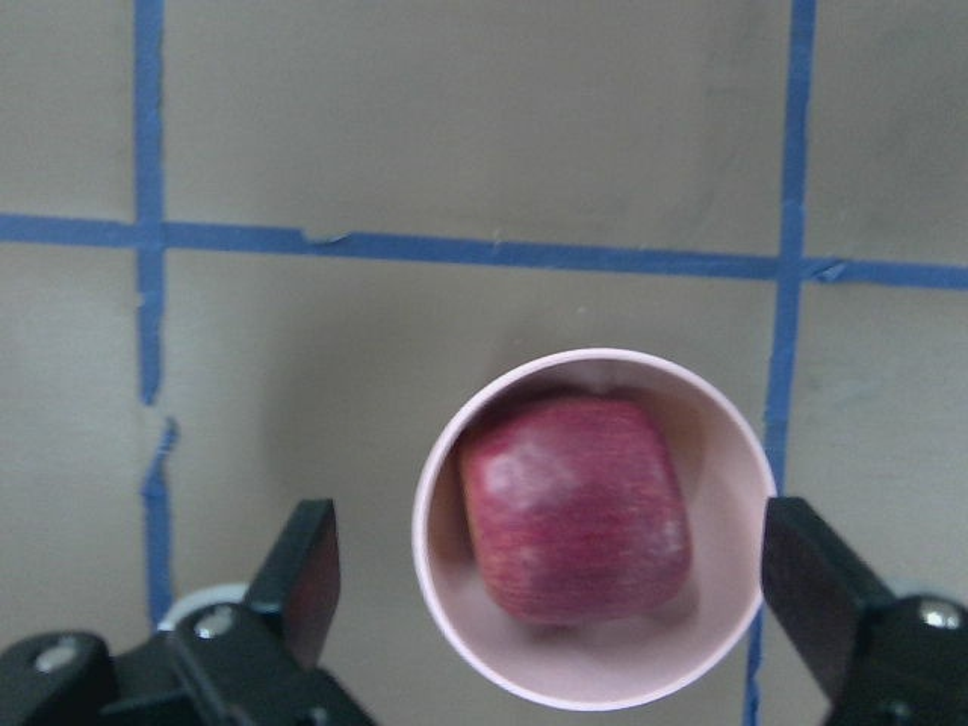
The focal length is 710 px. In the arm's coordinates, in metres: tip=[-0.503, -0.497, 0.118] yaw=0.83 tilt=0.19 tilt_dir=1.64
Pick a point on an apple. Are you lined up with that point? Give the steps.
Apple: pixel (572, 498)
Going straight down, the gripper lands at: (513, 474)
Gap right in the image ≈ 0.017 m
Gap up in the image ≈ -0.007 m
Image right, in the arm's axes = (cos(yaw), sin(yaw)) = (cos(0.83), sin(0.83)) = (0.675, 0.738)
Image up, in the arm's axes = (-sin(yaw), cos(yaw)) = (-0.738, 0.675)
Move = gap right · image right + gap up · image up = 0.017 · (0.675, 0.738) + (-0.007) · (-0.738, 0.675) = (0.017, 0.008) m
Goal = tip + move = (-0.503, -0.497) + (0.017, 0.008) = (-0.486, -0.489) m
Length of the move = √(0.017² + 0.008²) = 0.019 m
Lined up (within 0.02 m)? 0.019 < 0.02, so yes
